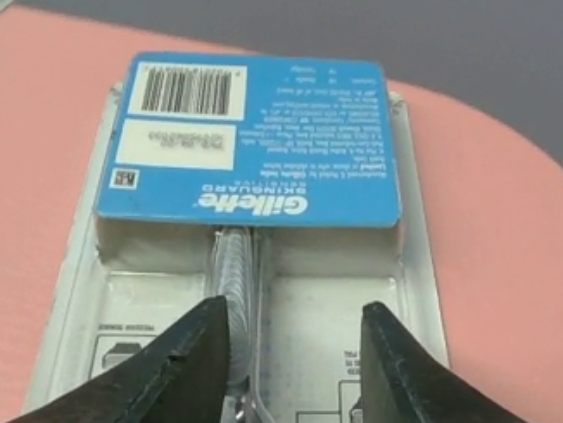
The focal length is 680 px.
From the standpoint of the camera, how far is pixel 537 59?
344 mm

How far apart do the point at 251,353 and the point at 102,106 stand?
0.116m

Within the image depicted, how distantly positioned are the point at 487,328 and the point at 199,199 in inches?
3.35

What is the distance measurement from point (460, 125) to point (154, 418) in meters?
0.177

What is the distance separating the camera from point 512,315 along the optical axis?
0.185 meters

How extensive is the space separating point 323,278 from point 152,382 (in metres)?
0.098

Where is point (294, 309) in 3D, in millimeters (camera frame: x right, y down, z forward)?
(4, 26, 182)

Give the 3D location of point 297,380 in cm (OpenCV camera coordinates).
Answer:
(0.4, 4.2, 16.8)

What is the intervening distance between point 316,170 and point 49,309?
0.080 meters

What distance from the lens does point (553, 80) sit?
348 millimetres

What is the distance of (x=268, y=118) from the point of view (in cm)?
19.8

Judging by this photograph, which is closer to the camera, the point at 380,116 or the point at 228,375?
the point at 228,375

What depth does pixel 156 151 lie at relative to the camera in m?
0.188

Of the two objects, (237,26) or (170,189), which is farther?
(237,26)

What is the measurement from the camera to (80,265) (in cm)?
19.0

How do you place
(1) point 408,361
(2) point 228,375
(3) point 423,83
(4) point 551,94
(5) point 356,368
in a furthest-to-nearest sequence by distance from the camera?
(3) point 423,83
(4) point 551,94
(5) point 356,368
(2) point 228,375
(1) point 408,361

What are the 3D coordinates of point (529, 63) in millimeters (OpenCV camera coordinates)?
(129, -77, 348)

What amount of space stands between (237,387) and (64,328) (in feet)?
0.169

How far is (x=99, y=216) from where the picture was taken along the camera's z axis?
0.174m

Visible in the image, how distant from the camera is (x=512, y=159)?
22.5 cm

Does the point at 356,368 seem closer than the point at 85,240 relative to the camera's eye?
Yes

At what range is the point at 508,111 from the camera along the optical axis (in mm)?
376

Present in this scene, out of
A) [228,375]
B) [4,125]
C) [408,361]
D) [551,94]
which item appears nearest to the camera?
[408,361]
